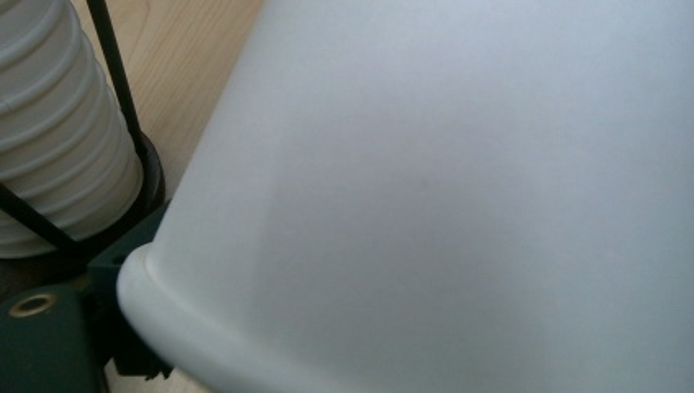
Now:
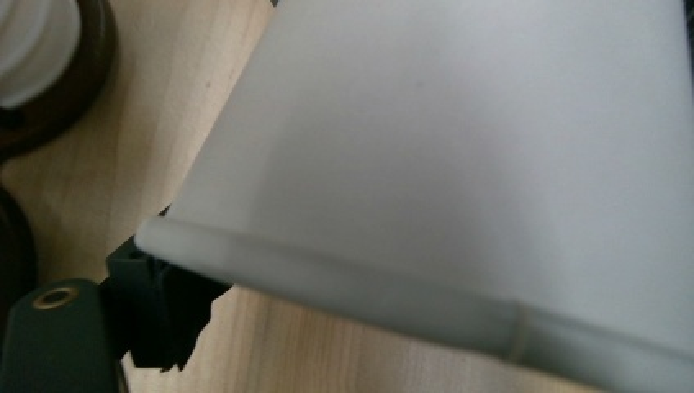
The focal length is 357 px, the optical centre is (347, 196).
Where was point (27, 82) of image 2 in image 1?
[96, 223]
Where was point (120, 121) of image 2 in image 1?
hidden
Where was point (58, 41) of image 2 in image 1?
[126, 195]
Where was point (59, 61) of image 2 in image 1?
[122, 208]
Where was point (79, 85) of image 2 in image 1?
[130, 226]
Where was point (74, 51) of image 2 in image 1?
[133, 202]
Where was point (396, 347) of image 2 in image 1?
out of view
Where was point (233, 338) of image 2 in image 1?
out of view
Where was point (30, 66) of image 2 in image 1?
[104, 212]
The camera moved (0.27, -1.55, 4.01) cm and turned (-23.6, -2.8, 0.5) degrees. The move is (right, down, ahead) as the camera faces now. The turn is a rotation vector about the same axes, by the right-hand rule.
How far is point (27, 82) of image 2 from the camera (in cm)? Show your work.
Match in image 1: (96, 223)
Lens distortion: small
Without the rotation = (96, 223) rotated by (23.6, 2.8, -0.5) degrees = (108, 75)
Disparity in x = 108 - 27 = 81 px
Pixels from centre = 108 - 347 = -239 px
Depth = (focal length * move right - pixels from centre * move ahead) / disparity = (357 * 0.27 - (-239) * 4.01) / 81 = (96.39 - (-958.39)) / 81 = 1054.78 / 81 = 13.0 cm
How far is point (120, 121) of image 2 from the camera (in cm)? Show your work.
Match in image 1: hidden, so can't triangulate
Depth by eye: about 15.0 cm
